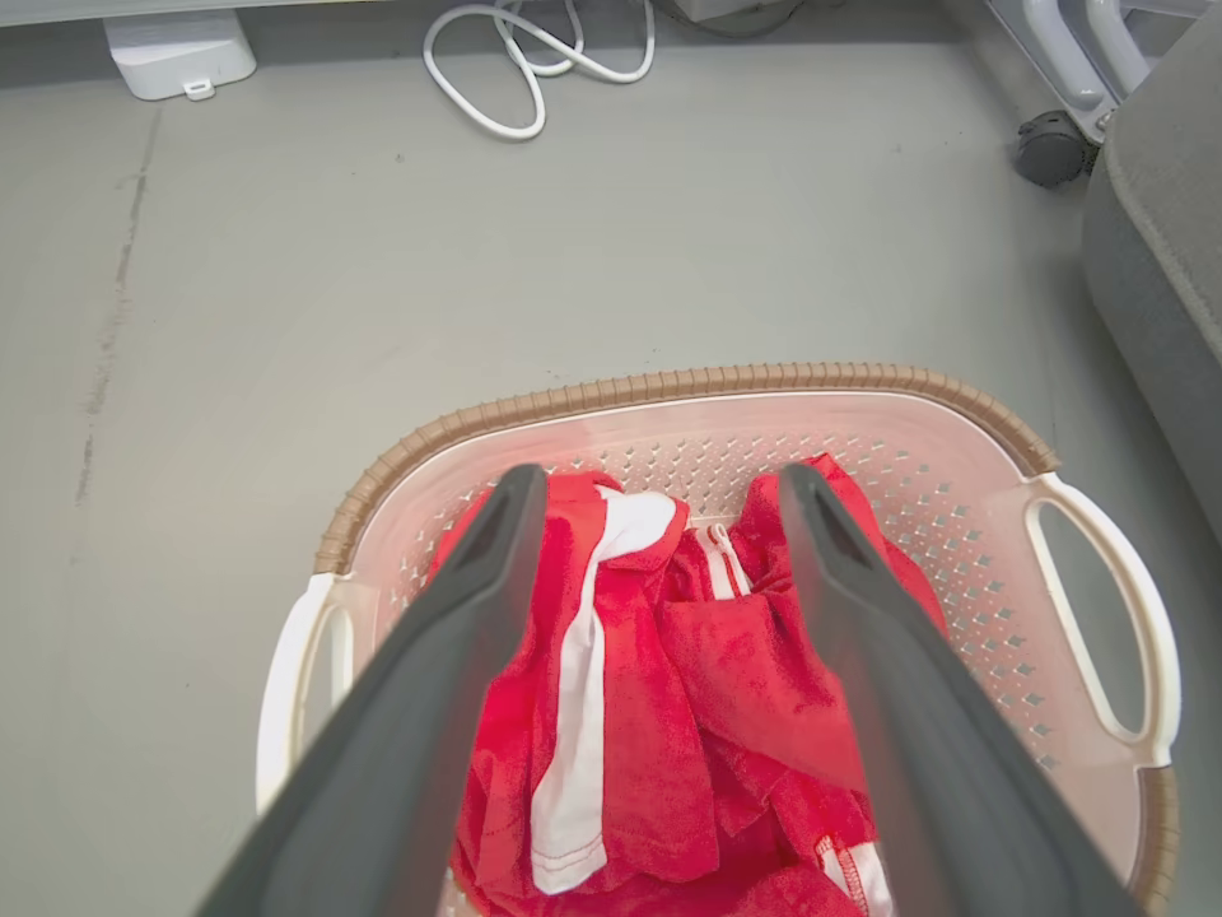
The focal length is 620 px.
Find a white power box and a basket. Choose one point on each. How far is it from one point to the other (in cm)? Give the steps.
White power box: at (175, 50), depth ≈ 43.6 cm
Basket: at (686, 381), depth ≈ 25.0 cm
Difference in the image plane ≈ 46.3 cm
Depth difference = 43.6 - 25.0 = 18.6 cm
Total distance = sqrt(difference in the image plane^2 + depth difference^2) = sqrt(46.3^2 + 18.6^2) = 49.9 cm
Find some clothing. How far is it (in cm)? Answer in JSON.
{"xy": [747, 648], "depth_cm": 24.5}
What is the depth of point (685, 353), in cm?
43.8
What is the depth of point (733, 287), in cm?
46.7
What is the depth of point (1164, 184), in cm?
37.1
